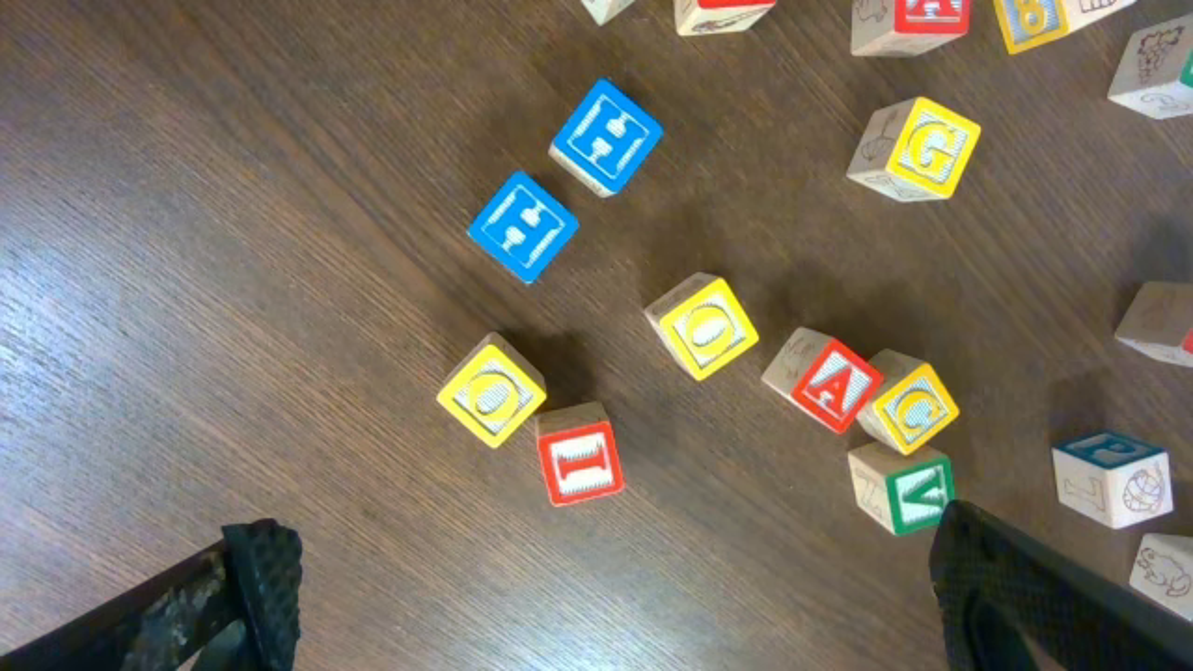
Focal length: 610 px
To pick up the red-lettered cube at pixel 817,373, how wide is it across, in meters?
0.04 meters

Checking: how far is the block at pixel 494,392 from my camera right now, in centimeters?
23 centimeters

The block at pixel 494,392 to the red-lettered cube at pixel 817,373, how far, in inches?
5 inches

